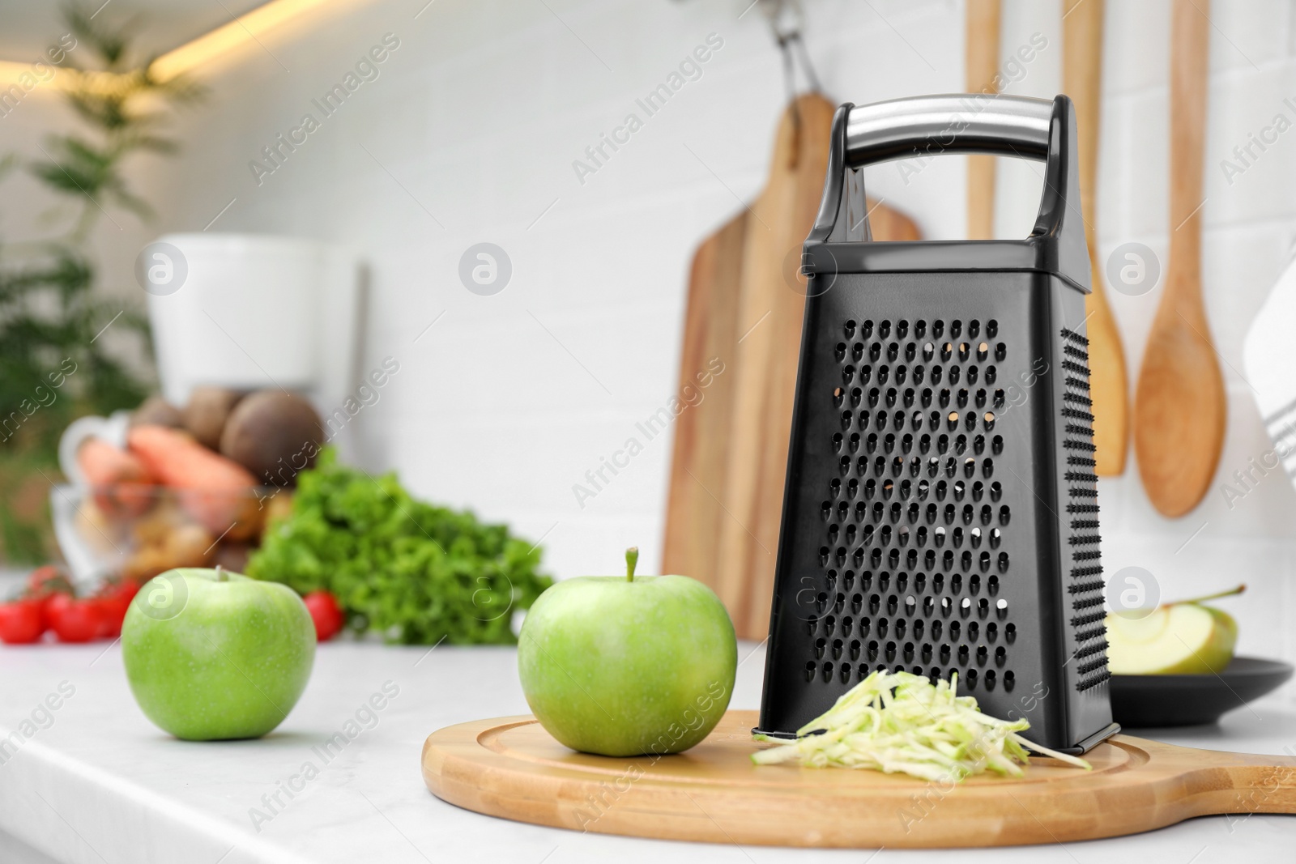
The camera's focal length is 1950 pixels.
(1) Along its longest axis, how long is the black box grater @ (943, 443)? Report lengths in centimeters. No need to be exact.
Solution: 24 centimeters.
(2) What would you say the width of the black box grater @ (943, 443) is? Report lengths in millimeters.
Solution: 124 millimeters.
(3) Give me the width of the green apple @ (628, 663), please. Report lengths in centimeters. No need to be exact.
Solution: 8 centimeters.
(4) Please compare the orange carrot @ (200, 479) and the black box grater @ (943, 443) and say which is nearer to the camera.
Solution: The black box grater.
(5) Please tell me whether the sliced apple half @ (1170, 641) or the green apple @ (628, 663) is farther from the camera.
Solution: The sliced apple half.
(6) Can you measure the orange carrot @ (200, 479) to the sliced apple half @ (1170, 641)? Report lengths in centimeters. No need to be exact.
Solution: 78 centimeters.
